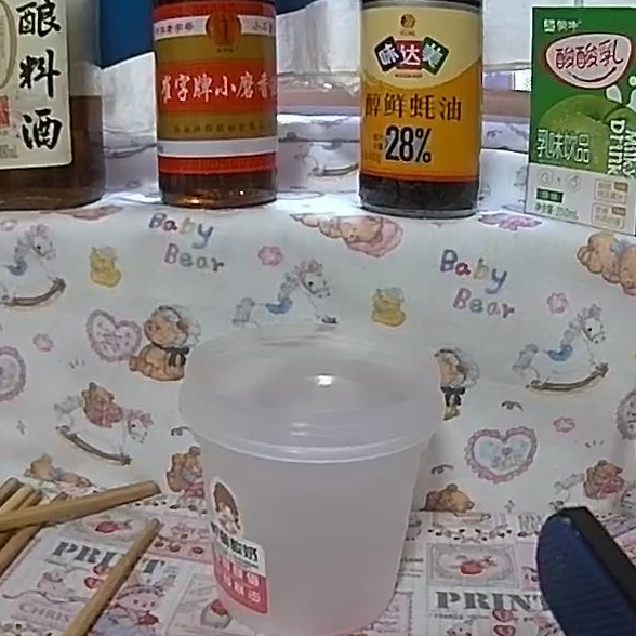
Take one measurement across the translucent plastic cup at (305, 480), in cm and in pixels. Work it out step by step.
Physical size ≈ 7.9 cm
Opposite edges: (204, 497), (422, 461)
Size in pixels = √((422 − 204)² + (497 − 461)²) = 221 px
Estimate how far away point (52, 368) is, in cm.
33.0
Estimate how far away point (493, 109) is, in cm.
38.3
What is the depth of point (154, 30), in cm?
30.9
